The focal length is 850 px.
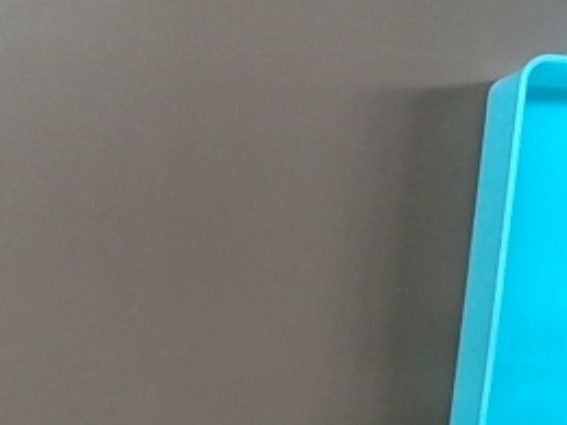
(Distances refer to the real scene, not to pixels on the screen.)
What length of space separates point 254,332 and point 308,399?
62 mm

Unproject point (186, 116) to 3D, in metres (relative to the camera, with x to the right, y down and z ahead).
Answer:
(-0.065, -0.064, 0.566)

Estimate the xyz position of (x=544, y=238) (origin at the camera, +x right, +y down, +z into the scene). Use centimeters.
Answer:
(17.8, 1.8, 58.3)

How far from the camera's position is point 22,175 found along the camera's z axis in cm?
56.7

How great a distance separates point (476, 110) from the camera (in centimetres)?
57.2

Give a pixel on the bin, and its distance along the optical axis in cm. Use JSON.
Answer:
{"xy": [478, 336], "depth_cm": 53.4}

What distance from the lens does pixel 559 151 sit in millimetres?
575

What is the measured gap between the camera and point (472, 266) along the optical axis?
570 mm

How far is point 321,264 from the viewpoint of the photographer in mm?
581

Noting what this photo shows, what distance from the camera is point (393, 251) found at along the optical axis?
0.582 meters

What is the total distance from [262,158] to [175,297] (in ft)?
0.372

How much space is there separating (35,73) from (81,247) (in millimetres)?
121

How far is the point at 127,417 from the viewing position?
0.590 metres

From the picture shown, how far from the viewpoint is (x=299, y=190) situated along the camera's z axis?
575mm

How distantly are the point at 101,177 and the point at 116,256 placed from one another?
0.179 ft
